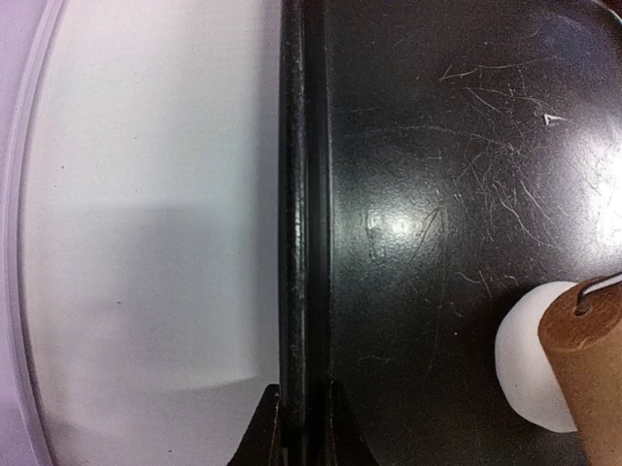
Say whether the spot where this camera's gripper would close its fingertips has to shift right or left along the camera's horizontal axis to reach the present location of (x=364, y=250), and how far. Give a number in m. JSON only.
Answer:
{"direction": "right", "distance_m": 0.020}

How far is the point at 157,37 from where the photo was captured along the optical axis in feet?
0.35

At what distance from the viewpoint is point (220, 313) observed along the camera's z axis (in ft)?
0.33

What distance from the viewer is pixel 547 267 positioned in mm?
102

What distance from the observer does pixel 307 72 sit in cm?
10.0

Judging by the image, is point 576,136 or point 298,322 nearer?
point 298,322

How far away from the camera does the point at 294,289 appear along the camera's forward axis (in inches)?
3.46

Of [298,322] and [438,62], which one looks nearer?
[298,322]

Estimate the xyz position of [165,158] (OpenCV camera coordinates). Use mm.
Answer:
(-46, -23, 104)

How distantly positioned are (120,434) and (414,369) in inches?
4.45

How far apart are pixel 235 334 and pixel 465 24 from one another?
149 millimetres

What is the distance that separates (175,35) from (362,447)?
144 mm

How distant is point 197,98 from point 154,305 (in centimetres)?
7.2

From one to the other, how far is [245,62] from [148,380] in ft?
0.39

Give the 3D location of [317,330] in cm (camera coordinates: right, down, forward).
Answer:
(0.5, 3.1, 9.5)

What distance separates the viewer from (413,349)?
0.10m

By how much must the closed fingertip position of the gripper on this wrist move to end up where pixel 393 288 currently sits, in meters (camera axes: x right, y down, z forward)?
(0.029, -0.033, 0.009)

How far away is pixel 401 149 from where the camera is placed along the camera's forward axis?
0.10 metres

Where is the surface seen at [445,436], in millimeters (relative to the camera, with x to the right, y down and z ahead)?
(54, 79, 99)

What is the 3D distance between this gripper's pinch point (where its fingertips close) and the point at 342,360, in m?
0.02

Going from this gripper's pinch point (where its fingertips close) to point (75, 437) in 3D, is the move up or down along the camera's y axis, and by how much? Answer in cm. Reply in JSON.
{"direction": "down", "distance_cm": 3.6}

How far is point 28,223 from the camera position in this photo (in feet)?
0.33

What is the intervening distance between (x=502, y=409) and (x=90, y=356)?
0.16 meters

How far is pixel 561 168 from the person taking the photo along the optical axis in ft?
0.35
